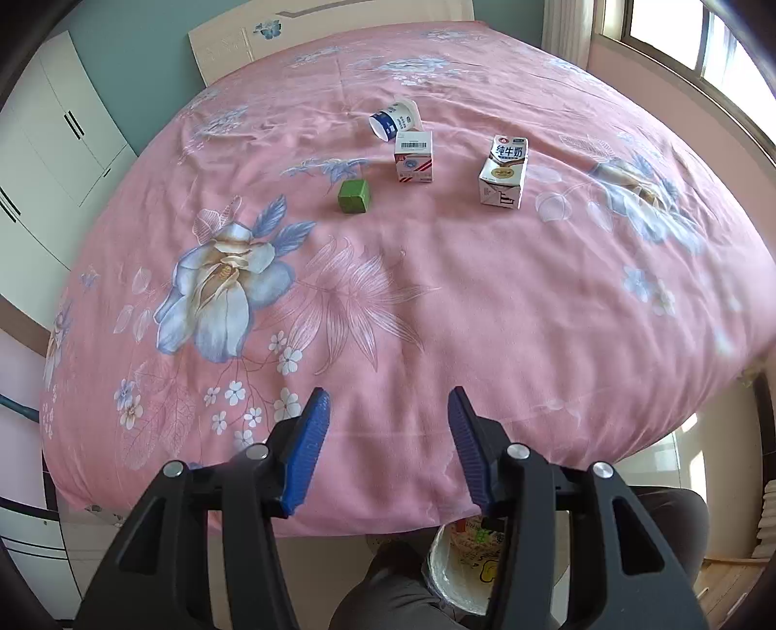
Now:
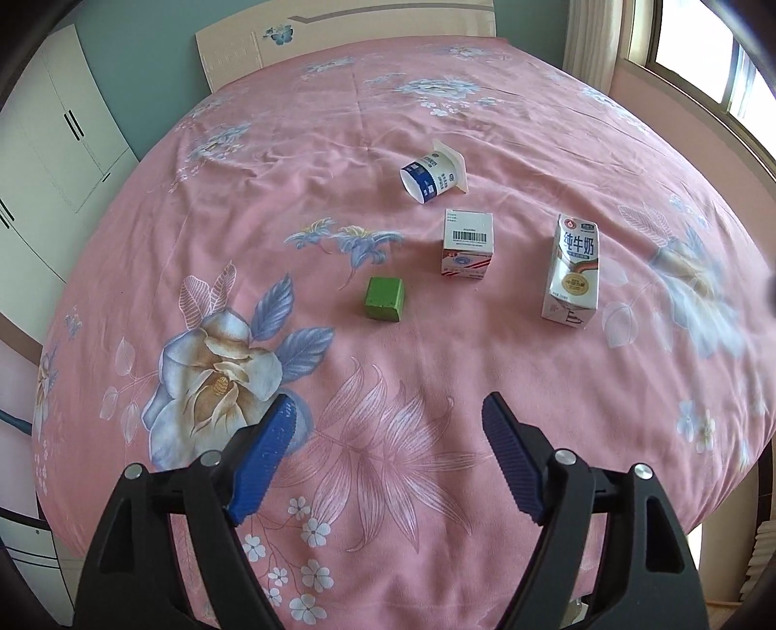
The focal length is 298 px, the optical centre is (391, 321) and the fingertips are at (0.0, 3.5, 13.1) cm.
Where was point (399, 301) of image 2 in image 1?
[363, 195]
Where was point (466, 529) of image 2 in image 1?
[419, 347]
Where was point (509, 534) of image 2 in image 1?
[459, 351]
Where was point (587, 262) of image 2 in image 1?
[515, 160]
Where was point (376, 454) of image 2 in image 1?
[342, 291]
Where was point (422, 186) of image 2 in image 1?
[385, 127]
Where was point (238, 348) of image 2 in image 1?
[241, 246]
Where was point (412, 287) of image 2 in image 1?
[376, 190]
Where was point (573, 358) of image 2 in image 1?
[508, 227]
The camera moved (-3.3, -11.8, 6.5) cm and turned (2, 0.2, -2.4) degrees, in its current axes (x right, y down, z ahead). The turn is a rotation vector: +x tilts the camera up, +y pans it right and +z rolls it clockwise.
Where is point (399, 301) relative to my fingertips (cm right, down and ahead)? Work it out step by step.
Match in image 1: (363, 195)
Lens distortion: too large to triangulate
Depth by eye: about 25.1 cm
Right of the camera = (x - centre x) * depth / focal length = (399 - 391) * 25.1 / 298 = 0.7 cm
Down from the camera = (y - centre y) * depth / focal length = (301 - 321) * 25.1 / 298 = -1.7 cm
Offset = (right, down, depth) - fingertips = (0.7, -1.7, 25.1) - (0.0, 3.5, 13.1) = (0.7, -5.2, 12.0) cm
Between the fingers? no
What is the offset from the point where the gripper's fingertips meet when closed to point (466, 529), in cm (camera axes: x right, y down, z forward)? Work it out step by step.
Match in image 1: (419, 347)
Lens distortion: too large to triangulate
Depth by eye: about 16.9 cm
Right of the camera: about 5.3 cm
Down from the camera: about 14.8 cm
Offset = (right, down, depth) - fingertips = (5.3, 14.8, 16.9) - (0.0, 3.5, 13.1) = (5.3, 11.3, 3.8) cm
Between the fingers? no
